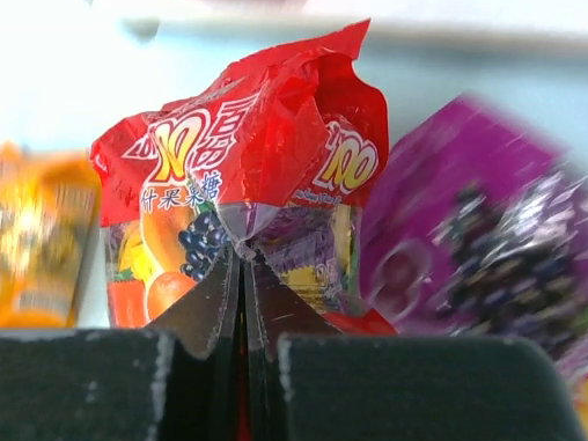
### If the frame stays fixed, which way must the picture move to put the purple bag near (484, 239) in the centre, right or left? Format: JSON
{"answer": "left"}

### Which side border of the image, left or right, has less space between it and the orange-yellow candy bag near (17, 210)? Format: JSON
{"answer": "left"}

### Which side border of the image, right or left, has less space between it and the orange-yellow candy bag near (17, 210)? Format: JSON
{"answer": "left"}

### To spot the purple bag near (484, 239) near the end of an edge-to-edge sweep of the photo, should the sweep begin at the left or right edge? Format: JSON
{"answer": "left"}

